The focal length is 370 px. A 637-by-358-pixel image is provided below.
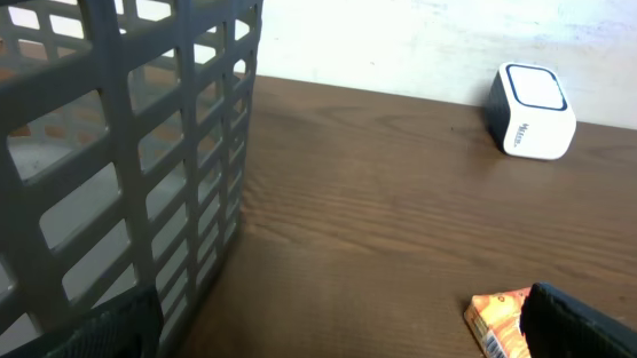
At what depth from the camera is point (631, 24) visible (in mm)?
504

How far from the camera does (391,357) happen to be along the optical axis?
9.79 inches

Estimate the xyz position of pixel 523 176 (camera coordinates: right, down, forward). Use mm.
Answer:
(250, -3, 438)

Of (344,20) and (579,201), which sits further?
(344,20)

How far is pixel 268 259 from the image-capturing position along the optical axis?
1.008ft

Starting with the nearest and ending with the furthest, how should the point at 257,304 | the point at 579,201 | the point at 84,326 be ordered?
1. the point at 84,326
2. the point at 257,304
3. the point at 579,201

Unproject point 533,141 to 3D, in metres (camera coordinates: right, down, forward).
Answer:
(0.275, -0.048, 0.457)

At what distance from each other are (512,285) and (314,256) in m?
0.169

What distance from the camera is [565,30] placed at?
0.517 meters

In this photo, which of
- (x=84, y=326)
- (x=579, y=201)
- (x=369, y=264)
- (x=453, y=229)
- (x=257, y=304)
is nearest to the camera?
(x=84, y=326)

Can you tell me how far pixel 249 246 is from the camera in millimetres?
317

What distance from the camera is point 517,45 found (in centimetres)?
53.6

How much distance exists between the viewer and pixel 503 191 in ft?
1.346

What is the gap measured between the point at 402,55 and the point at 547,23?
0.212 metres

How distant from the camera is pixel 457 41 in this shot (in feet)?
1.779

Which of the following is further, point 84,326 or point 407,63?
point 407,63

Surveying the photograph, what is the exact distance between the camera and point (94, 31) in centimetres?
9.2

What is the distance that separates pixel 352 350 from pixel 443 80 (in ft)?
1.511

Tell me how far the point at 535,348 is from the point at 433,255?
248mm

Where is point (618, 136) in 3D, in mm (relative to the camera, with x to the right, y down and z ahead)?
(478, -67, 559)

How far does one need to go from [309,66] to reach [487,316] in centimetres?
45.5

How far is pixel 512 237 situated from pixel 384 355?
0.187m

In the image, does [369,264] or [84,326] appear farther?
[369,264]
